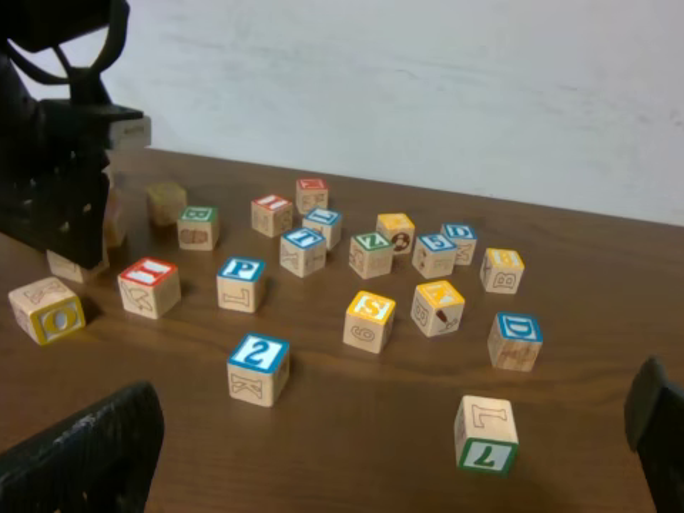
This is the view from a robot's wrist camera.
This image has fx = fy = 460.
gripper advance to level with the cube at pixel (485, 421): 13.2 cm.
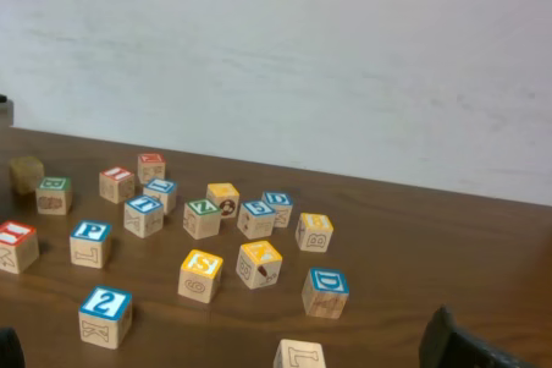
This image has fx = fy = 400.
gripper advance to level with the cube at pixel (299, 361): 13.2 cm.
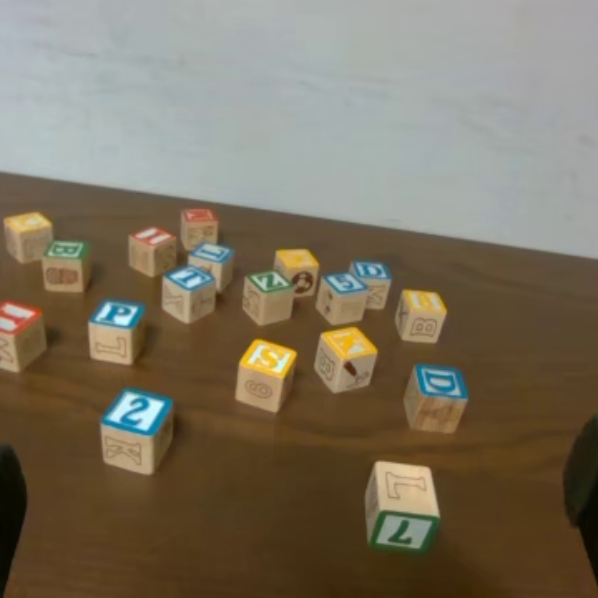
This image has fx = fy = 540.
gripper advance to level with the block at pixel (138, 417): 15.9 cm.
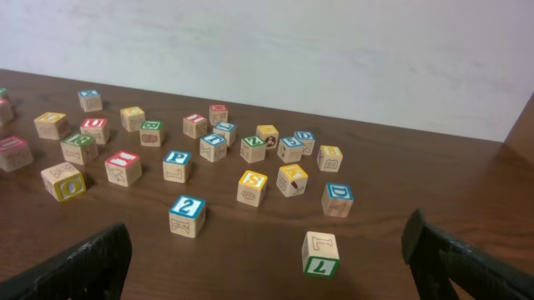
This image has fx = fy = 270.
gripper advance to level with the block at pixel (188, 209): 15.9 cm.
